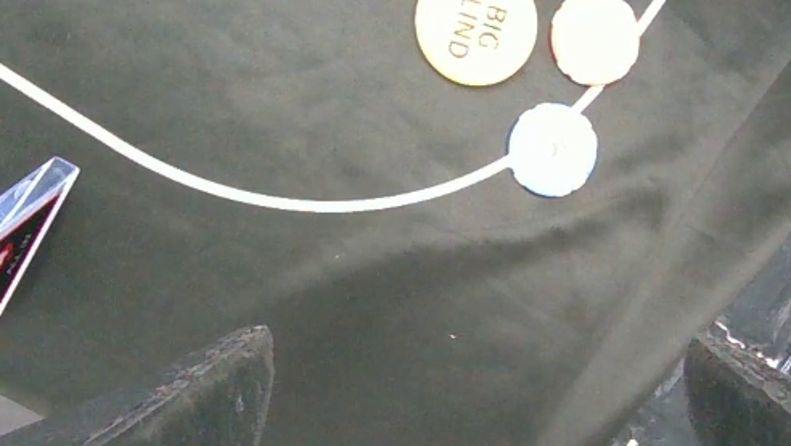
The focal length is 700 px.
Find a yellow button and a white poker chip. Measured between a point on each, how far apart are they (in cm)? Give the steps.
Yellow button: pixel (476, 7), depth ≈ 28.5 cm
White poker chip: pixel (552, 142), depth ≈ 30.1 cm
Gap in the image plane ≈ 6.2 cm
Depth gap = 30.1 - 28.5 = 1.6 cm
Total distance = √(gap in the image plane² + depth gap²) = √(6.2² + 1.6²) = 6.4 cm
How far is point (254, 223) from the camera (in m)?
0.283
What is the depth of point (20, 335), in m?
0.272
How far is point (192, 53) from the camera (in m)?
0.270
